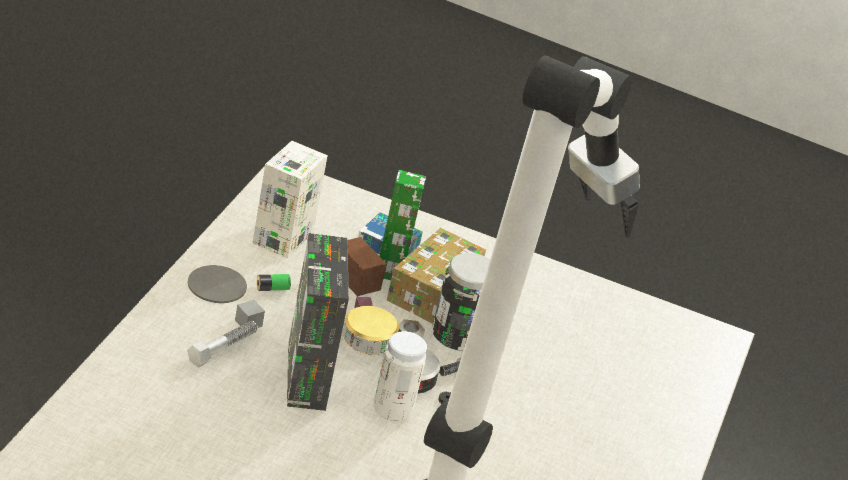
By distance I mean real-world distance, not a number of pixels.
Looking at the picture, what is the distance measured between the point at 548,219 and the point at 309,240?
208.2 centimetres

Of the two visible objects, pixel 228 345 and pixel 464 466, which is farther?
pixel 228 345

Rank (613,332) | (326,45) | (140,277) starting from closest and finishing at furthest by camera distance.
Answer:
1. (613,332)
2. (140,277)
3. (326,45)

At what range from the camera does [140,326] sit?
2656mm

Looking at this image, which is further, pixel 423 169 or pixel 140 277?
pixel 423 169

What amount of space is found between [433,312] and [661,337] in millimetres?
390

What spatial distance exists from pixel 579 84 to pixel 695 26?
3200mm

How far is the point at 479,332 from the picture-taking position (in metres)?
2.252

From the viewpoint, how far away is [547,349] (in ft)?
9.186

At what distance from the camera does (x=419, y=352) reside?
2.522 metres

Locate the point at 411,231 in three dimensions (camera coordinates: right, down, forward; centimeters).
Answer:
(-2.0, -1.4, 281.3)

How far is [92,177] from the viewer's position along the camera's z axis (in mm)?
4346

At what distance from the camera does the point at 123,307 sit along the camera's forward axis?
3956 mm

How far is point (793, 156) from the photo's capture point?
5093 millimetres

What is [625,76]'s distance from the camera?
2374 mm

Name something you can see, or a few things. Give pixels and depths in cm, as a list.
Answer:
- bolt (218,344): 262.0 cm
- box (317,321): 248.0 cm

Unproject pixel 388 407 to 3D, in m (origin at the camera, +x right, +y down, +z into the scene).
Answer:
(-0.052, 0.245, 2.569)

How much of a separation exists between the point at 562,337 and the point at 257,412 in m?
0.553
